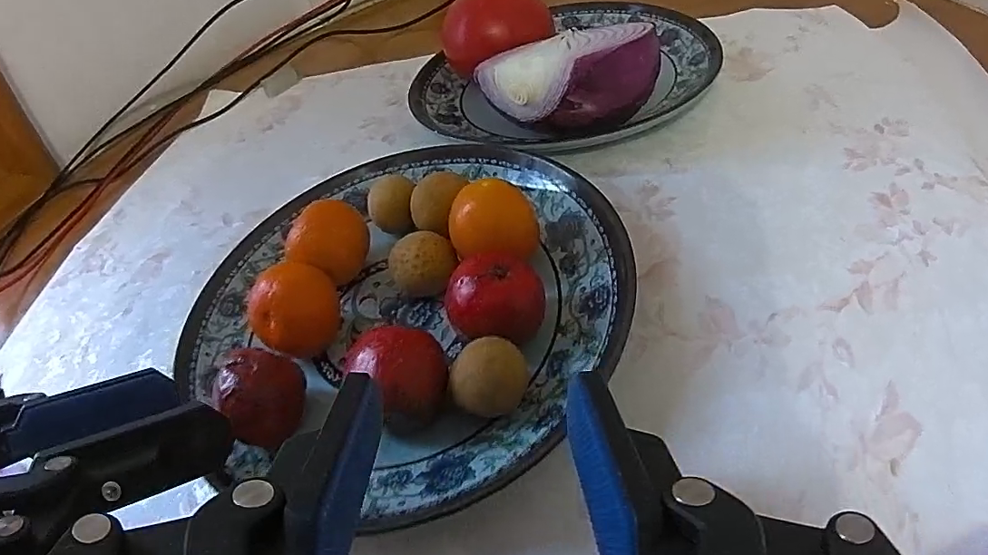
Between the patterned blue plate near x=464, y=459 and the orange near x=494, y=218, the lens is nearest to the patterned blue plate.
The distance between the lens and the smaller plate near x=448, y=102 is 31 cm.
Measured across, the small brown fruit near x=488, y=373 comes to 2 cm.
